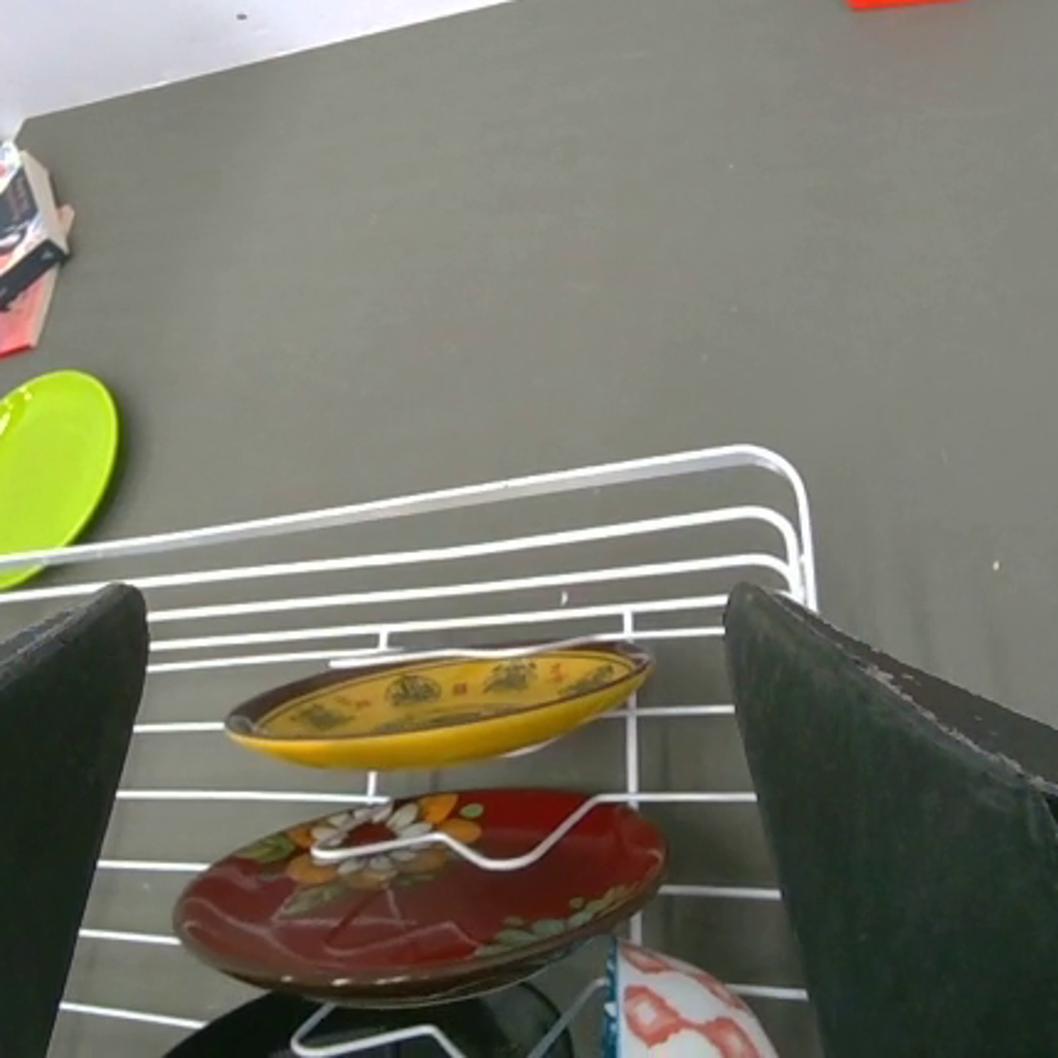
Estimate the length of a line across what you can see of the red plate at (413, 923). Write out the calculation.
True size ≈ 14.0 cm
Edge pixels: (186, 942), (663, 854)
Size in pixels = √((663 − 186)² + (942 − 854)²) = 485 px
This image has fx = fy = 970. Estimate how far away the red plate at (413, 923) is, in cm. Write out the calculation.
Depth = focal length × true size ÷ size in pixels = 970 × 14.0 ÷ 485 = 28.0 cm
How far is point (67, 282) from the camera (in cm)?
70.2
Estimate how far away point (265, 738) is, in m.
0.290
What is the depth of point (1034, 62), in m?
0.441
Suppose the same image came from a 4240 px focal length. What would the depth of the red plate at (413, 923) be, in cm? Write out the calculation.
Depth = focal length × true size ÷ size in pixels = 4240 × 14.0 ÷ 485 = 122.4 cm
